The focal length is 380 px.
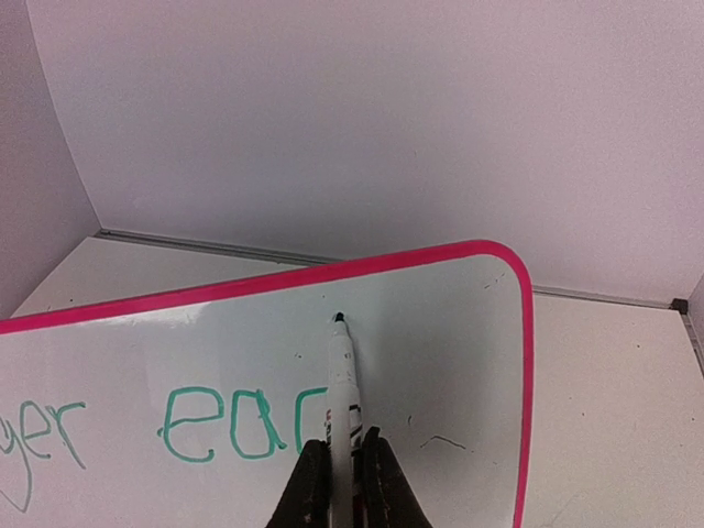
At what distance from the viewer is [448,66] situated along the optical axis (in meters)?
0.36

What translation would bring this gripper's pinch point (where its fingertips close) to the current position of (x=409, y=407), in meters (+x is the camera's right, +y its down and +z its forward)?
(0.023, 0.005, 0.046)

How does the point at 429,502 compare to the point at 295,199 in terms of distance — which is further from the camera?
the point at 295,199

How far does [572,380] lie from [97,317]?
0.45 m

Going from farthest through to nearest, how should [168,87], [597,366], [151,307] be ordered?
[168,87]
[597,366]
[151,307]

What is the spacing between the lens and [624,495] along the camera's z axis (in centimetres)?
25.4

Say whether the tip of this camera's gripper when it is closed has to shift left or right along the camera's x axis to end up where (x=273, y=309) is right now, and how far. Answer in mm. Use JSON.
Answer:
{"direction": "left", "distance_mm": 27}

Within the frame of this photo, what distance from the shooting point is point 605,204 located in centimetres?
39.5

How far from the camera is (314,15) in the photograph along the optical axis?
35.8cm

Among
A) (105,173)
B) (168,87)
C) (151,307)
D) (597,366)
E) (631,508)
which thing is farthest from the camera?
(105,173)

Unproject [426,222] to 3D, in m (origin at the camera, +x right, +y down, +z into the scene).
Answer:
(0.110, -0.056, 0.498)

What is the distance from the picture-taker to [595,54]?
0.955 ft

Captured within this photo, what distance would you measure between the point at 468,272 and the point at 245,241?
52.8 centimetres

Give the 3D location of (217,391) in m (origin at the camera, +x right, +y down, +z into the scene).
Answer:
(-0.047, 0.047, 0.129)

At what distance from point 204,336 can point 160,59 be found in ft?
1.61

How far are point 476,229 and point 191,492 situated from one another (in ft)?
1.47

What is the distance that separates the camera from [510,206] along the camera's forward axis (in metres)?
0.44

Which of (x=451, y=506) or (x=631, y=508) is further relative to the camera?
(x=631, y=508)

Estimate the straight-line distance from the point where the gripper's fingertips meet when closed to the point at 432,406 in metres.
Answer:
0.06

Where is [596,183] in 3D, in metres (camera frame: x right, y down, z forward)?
(0.306, -0.099, 0.383)

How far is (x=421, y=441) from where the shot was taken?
141 mm

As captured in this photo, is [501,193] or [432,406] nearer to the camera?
[432,406]

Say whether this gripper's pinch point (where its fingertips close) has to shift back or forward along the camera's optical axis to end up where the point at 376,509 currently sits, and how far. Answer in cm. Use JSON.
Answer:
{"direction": "back", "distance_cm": 3.3}

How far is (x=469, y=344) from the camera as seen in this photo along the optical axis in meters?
0.14

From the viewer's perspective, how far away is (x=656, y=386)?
0.34 m

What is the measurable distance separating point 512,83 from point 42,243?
832 mm

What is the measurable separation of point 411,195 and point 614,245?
0.29 m
